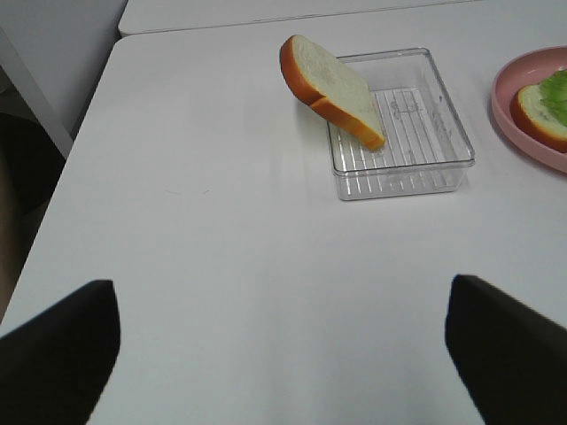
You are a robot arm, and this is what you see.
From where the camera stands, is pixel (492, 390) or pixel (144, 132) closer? pixel (492, 390)
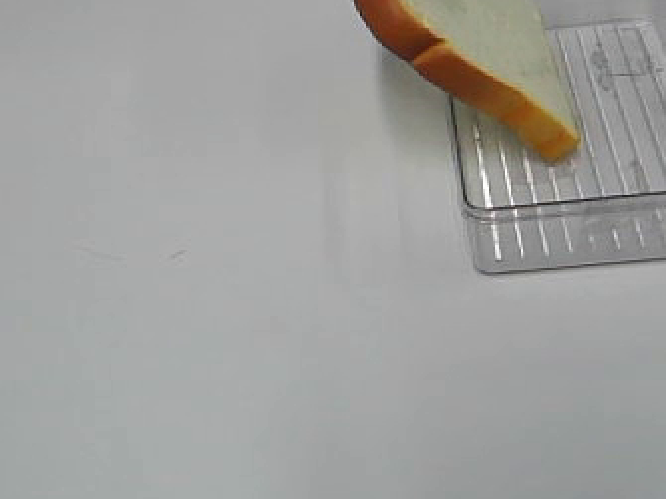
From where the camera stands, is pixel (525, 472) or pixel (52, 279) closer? pixel (525, 472)
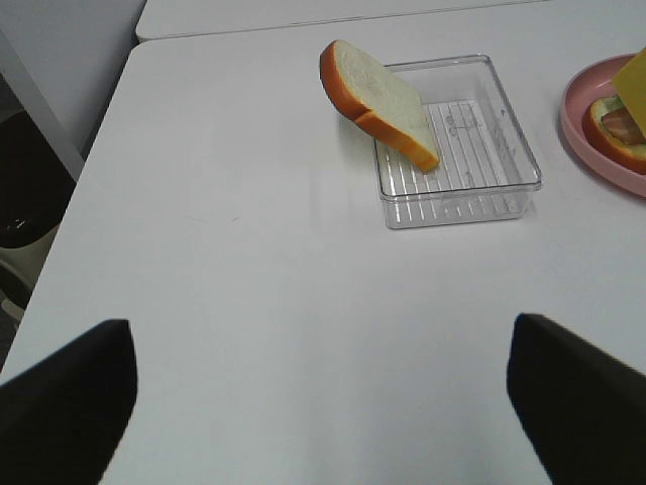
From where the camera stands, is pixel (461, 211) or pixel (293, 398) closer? pixel (293, 398)
